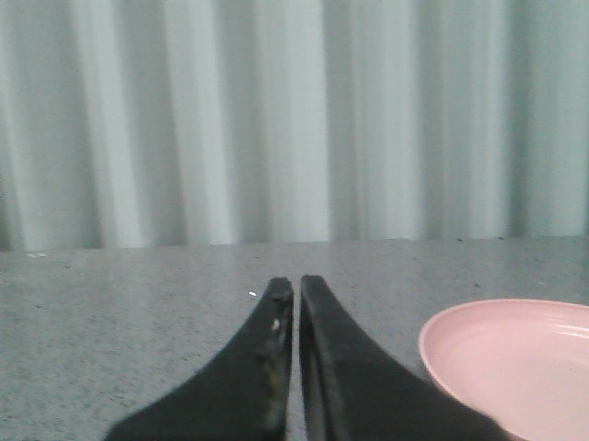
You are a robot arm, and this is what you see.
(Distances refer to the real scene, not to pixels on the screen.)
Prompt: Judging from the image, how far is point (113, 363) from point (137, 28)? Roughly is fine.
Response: ~503 millimetres

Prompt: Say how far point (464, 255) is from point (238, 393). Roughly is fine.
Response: roughly 628 millimetres

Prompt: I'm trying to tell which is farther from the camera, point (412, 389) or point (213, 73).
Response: The more distant is point (213, 73).

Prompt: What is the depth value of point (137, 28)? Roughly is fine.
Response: I'd estimate 680 millimetres.

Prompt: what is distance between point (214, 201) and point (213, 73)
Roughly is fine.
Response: Around 199 millimetres.

